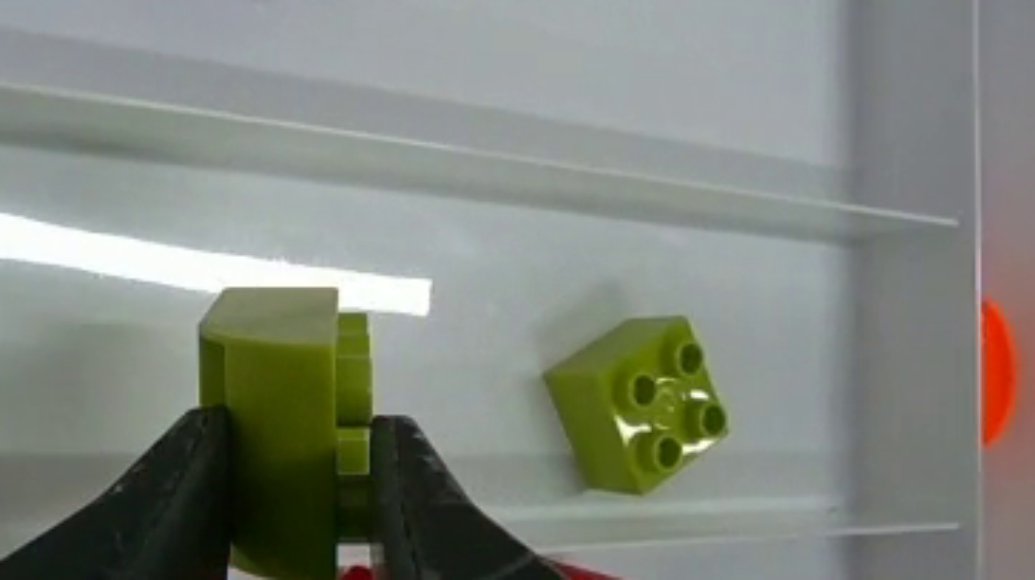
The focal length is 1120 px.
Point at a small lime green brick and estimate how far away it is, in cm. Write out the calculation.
Location: (644, 413)
Edges: (610, 331), (667, 476)
Size in the image = sqrt((667 - 610)**2 + (476 - 331)**2) = 156 px
Physical size ~ 3.6 cm
Depth = focal length * physical size / size in the image = 1120 * 3.6 / 156 = 25.8 cm
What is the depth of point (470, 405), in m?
0.26
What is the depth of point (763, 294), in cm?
30.1
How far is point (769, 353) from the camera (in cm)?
30.2
